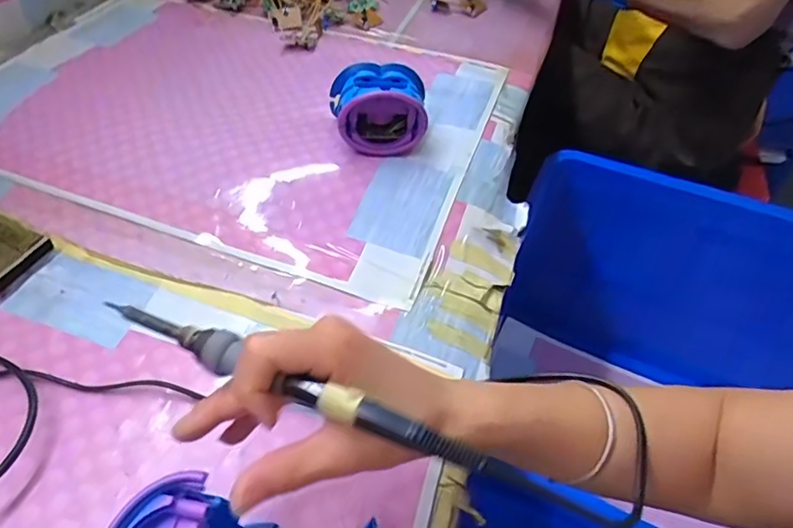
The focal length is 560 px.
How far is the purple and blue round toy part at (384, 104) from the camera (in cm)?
55.2
